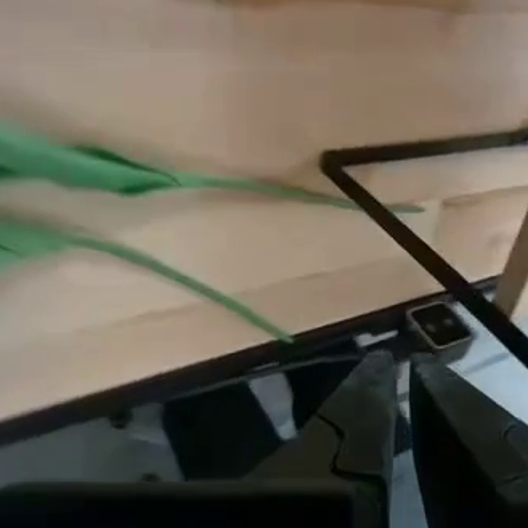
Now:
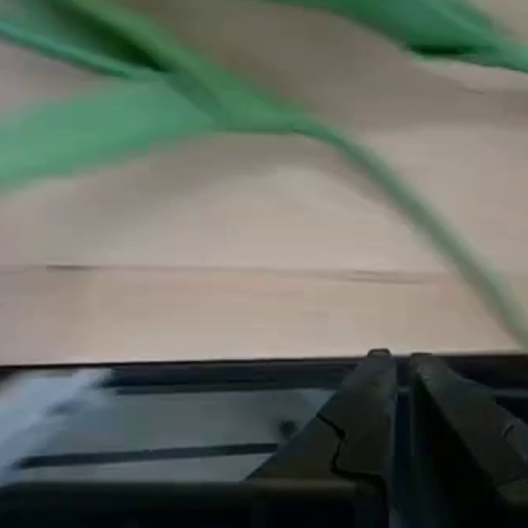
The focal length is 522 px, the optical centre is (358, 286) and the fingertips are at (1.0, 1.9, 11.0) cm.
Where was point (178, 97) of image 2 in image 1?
out of view
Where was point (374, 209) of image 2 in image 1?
[132, 275]
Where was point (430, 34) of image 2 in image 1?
[129, 181]
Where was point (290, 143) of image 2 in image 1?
[63, 252]
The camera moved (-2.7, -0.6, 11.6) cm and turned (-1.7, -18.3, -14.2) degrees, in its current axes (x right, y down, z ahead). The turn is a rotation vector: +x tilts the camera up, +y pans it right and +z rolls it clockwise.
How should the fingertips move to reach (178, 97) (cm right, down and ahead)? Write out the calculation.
Same point in image 1: out of view, so can't triangulate
Depth ~ 13.2 cm
Right of the camera = (x - centre x) * depth / focal length = (178 - 358) * 13.2 / 522 = -4.6 cm
Down from the camera = (y - centre y) * depth / focal length = (97 - 286) * 13.2 / 522 = -4.8 cm
From the fingertips = (right, down, depth) - fingertips = (-4.6, -4.8, 13.2) - (1.0, 1.9, 11.0) = (-5.6, -6.7, 2.2) cm
Would the fingertips close on that exact spot? no
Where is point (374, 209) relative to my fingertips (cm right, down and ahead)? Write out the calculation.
Same point in image 1: (132, 275)
Lens distortion: small
With the camera's turn undone = (132, 275) rotated by (1.7, 18.3, 14.2) degrees = (320, 230)
Parallax in x = 320 - 374 = -54 px
Pixels from centre = 320 - 358 = -38 px
Depth = (focal length * move right - pixels from centre * move ahead) / parallax = (522 * (-2.7) - (-38) * 11.6) / (-54) = (-1409.4 - (-440.8)) / (-54) = -968.6 / (-54) = 17.9 cm
Right of the camera = (x - centre x) * depth / focal length = (374 - 358) * 17.9 / 522 = 0.5 cm
Down from the camera = (y - centre y) * depth / focal length = (209 - 286) * 17.9 / 522 = -2.6 cm
From the fingertips = (right, down, depth) - fingertips = (0.5, -2.6, 17.9) - (1.0, 1.9, 11.0) = (-0.5, -4.5, 6.9) cm
Would the fingertips close on that exact spot? no
